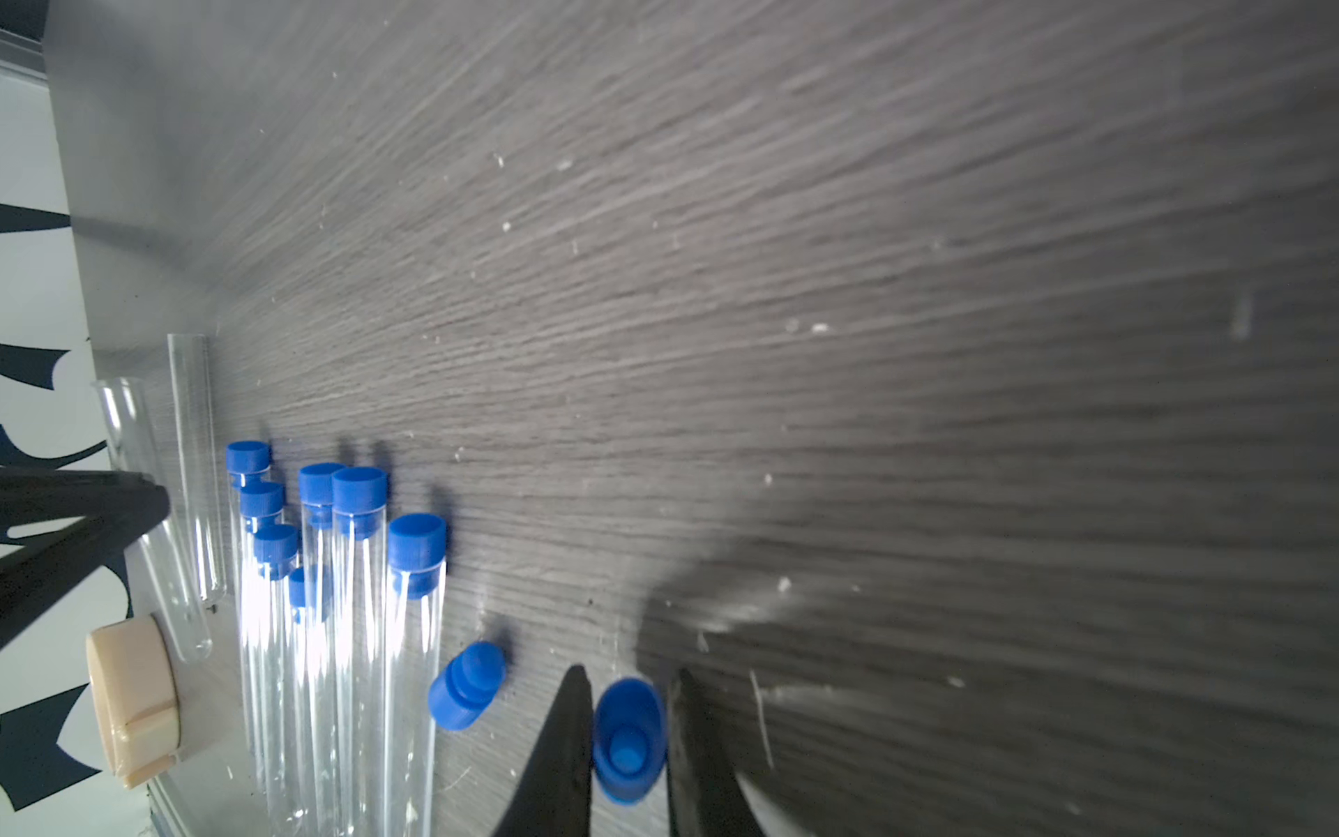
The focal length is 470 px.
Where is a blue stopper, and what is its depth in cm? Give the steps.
Pixel: (467, 684)
Edge pixels: (446, 667), (489, 704)
Span in pixels = √((489 - 446)² + (704 - 667)²) = 57 px
True span ≈ 1.5 cm
Distance = focal length × true span / span in pixels = 470 × 1.5 / 57 = 12.4 cm
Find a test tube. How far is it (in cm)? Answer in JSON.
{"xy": [415, 542], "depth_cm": 13.0}
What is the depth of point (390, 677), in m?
0.171
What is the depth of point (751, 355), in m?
0.080
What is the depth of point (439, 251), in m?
0.127
